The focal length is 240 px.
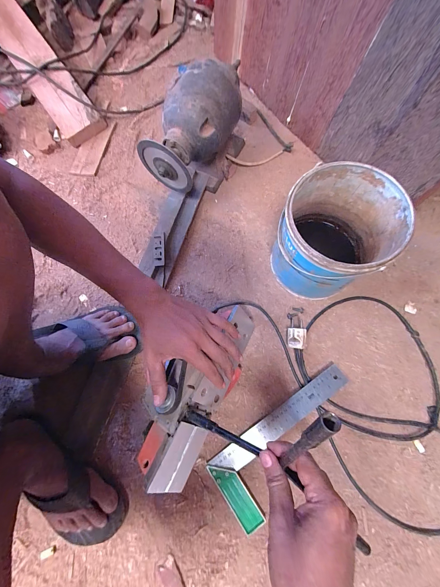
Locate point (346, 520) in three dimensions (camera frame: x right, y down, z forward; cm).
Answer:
(10.2, 18.4, 19.5)

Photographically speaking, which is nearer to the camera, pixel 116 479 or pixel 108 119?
pixel 116 479

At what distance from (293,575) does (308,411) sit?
285 mm

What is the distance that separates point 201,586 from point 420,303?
2.181 feet

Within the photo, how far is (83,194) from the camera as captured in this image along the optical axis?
623mm

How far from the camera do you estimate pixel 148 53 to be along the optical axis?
78.5 centimetres

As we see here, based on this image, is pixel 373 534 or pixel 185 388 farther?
pixel 373 534

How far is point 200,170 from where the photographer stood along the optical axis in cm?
59.3

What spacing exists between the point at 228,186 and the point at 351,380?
520 millimetres

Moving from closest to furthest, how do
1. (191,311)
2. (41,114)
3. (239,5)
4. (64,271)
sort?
(191,311) < (64,271) < (239,5) < (41,114)

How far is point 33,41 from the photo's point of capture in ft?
2.25

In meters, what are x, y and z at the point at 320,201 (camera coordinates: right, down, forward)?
(0.200, -0.183, 0.477)

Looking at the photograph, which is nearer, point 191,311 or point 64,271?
point 191,311

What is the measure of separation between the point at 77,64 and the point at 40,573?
126.8cm

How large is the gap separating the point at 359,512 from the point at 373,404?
180mm

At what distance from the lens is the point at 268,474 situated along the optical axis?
24.8 cm

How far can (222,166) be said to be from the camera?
1.893 feet

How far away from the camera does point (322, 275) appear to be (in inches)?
14.87

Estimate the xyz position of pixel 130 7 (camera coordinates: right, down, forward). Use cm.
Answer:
(-30.8, -98.8, 83.0)

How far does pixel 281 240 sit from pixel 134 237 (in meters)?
0.35

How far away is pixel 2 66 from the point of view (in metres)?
0.70

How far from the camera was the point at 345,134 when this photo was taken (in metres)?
0.53

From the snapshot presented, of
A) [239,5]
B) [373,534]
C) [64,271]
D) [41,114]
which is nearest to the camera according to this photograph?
[373,534]
